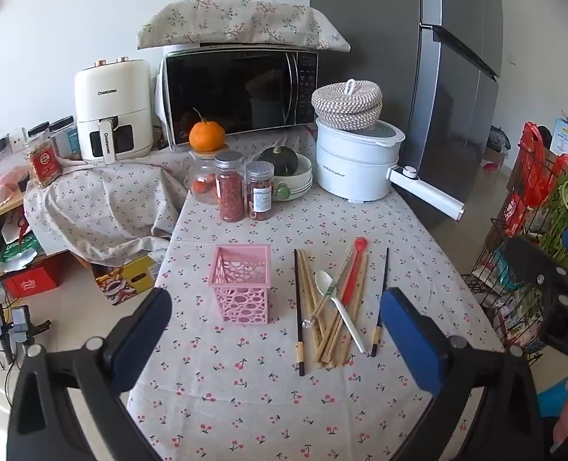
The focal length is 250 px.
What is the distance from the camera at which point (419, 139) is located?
24.18 inches

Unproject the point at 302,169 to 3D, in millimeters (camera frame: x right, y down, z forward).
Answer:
(48, -154, 612)

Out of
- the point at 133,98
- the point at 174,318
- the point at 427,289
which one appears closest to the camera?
the point at 174,318

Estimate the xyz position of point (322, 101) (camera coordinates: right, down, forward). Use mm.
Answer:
(87, -279, 482)

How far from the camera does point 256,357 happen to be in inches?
12.19

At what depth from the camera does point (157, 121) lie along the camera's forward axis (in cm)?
68.1

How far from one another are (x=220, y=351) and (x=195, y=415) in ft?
0.34

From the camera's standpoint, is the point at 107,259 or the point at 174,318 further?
the point at 107,259

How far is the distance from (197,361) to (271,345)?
4.27 inches

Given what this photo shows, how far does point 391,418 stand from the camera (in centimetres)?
23.1

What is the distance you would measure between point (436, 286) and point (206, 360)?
1.375ft

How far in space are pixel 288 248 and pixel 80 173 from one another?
23.78 inches

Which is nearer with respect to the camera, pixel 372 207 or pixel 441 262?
pixel 441 262

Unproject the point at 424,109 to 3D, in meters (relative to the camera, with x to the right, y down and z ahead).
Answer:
(0.403, -0.337, 0.558)

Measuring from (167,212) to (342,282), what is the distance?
51.0 cm

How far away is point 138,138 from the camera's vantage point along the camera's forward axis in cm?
56.9

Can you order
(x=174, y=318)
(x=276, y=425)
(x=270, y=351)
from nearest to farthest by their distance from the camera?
(x=276, y=425)
(x=270, y=351)
(x=174, y=318)

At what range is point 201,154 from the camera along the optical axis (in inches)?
20.55

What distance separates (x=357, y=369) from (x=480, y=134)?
3.974ft

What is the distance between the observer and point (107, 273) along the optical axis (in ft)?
1.97

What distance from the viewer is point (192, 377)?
27.4 centimetres

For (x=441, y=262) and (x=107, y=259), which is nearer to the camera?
(x=441, y=262)

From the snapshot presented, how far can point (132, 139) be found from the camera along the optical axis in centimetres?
55.2
